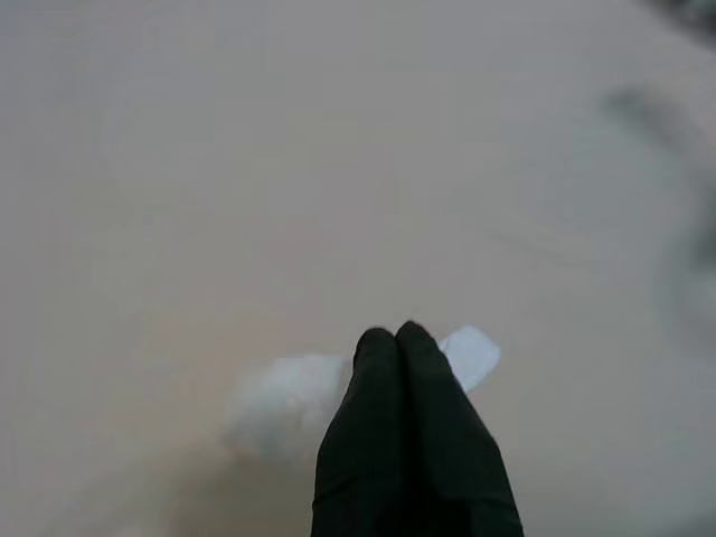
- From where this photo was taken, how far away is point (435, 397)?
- Roughly 7.2 cm from the viewpoint.
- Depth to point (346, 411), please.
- 7.2 cm.
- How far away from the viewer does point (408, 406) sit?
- Close to 7.3 cm.
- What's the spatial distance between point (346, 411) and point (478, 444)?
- They're about 2.1 cm apart.
